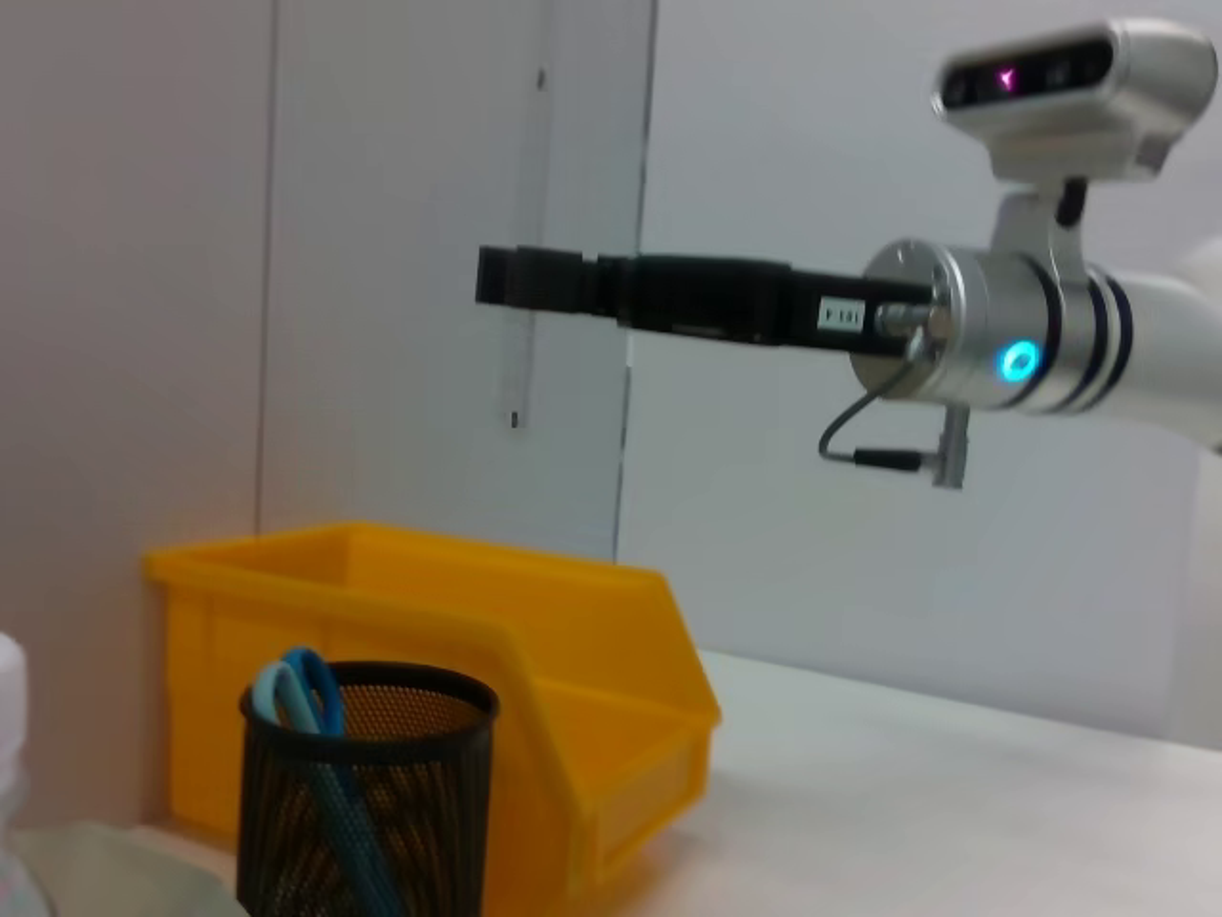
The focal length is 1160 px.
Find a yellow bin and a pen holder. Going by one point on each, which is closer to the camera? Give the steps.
Yellow bin: at (514, 667), depth ≈ 41.7 cm
Pen holder: at (367, 795), depth ≈ 34.5 cm
Compare the depths: 34.5 < 41.7
Answer: pen holder
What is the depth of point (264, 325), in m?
0.55
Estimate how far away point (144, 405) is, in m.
0.49
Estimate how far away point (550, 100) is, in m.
0.76
